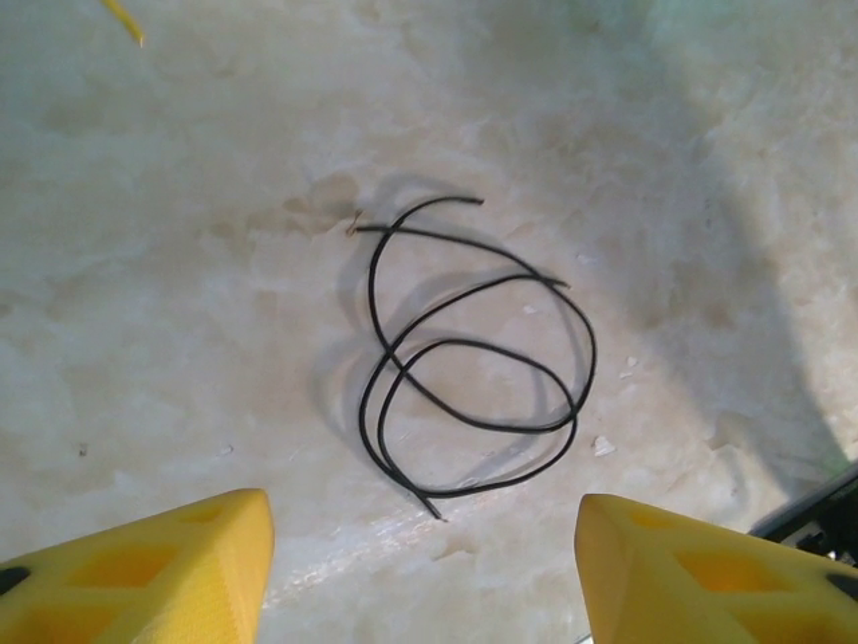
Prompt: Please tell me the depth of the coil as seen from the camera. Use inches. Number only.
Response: 10.7

